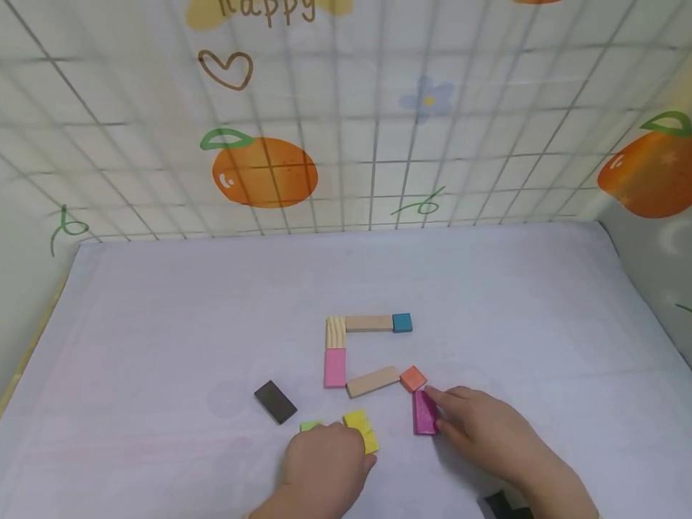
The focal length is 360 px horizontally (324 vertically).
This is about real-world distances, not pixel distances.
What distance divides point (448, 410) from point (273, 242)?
0.441 meters

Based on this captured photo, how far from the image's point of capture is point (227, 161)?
52.6 cm

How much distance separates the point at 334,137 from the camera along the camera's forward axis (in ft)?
1.629

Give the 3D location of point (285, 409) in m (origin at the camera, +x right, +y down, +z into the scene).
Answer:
(-0.084, 0.231, 0.500)

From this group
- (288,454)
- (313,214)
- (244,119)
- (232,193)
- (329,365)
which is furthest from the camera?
(313,214)

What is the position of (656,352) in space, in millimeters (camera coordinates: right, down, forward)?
(475, 158, 525)

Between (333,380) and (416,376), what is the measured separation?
12.0 centimetres

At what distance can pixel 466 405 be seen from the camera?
1.369 ft

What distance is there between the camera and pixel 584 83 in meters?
0.429

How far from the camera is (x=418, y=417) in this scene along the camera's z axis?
0.479m

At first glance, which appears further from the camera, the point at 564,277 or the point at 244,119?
the point at 564,277

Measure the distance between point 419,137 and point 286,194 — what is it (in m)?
0.238

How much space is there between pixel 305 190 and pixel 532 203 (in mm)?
415

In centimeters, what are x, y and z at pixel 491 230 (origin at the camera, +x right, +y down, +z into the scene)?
(28.6, -6.3, 68.6)

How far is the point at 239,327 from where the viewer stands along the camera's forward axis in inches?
22.56

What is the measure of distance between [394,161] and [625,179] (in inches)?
15.75

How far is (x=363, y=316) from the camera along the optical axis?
573 mm

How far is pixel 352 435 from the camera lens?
0.400m

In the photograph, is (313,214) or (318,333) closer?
(318,333)

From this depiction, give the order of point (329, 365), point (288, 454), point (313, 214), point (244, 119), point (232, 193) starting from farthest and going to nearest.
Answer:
point (313, 214) > point (232, 193) > point (329, 365) > point (244, 119) > point (288, 454)

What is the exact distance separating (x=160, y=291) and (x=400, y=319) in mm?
410

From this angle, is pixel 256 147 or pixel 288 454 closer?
pixel 288 454

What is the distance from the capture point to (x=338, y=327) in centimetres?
56.5
